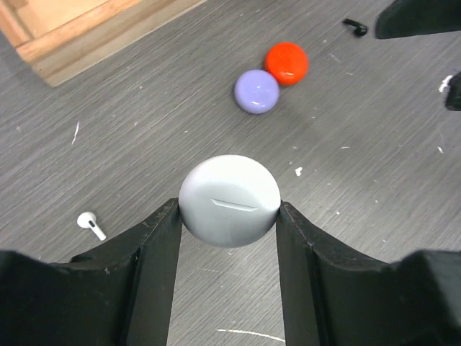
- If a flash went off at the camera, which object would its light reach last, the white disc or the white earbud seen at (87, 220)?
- the white earbud
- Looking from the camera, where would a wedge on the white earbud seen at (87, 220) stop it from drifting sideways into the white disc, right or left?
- right
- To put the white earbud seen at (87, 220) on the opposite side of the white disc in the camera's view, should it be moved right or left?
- right
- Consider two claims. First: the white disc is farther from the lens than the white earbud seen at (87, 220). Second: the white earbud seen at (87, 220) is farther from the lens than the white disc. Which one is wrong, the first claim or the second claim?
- the first claim
